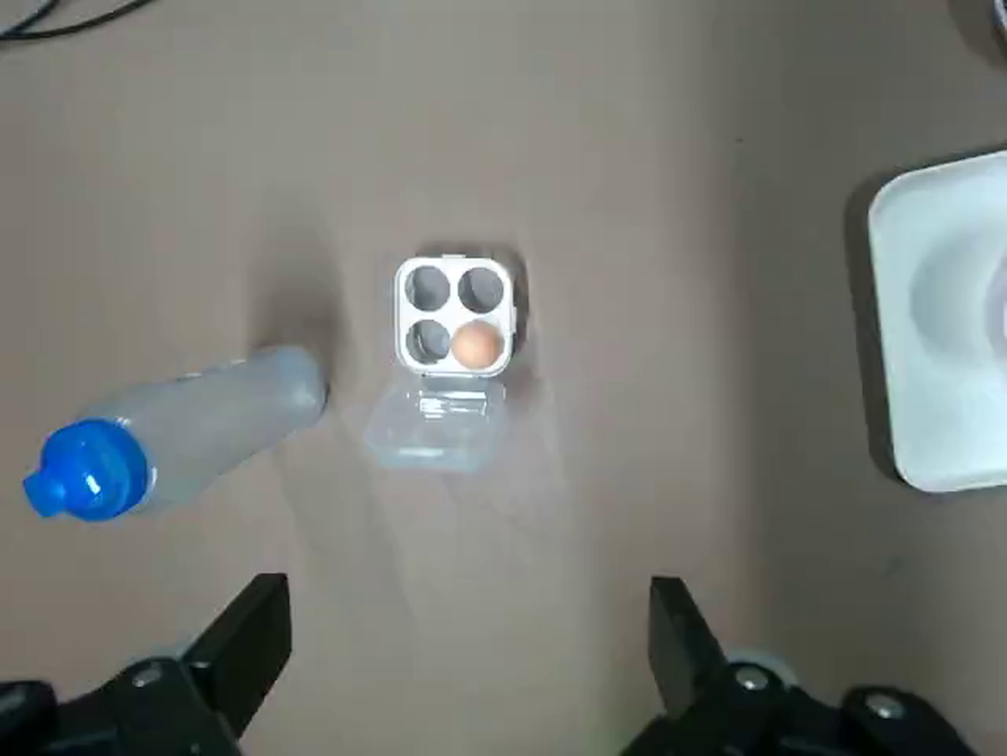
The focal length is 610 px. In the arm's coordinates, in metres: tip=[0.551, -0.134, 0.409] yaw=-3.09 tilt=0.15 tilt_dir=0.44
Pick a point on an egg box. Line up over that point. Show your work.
Egg box: pixel (446, 292)
Where the gripper would land: (568, 360)
Gap right in the picture ≈ -0.105 m
Gap up in the picture ≈ 0.062 m
Picture right, in the arm's axes = (cos(yaw), sin(yaw)) = (cos(-3.09), sin(-3.09)) = (-0.999, -0.052)
Picture up, in the arm's axes = (-sin(yaw), cos(yaw)) = (0.052, -0.999)
Move = gap right * picture right + gap up * picture up = -0.105 * (-0.999, -0.052) + 0.062 * (0.052, -0.999) = (0.108, -0.056) m
New position = tip + move = (0.551, -0.134) + (0.108, -0.056) = (0.659, -0.190) m
Length of the move = sqrt(0.108^2 + (-0.056)^2) = 0.122 m
Lined up already (within 0.02 m)? 0.122 >= 0.02, so no
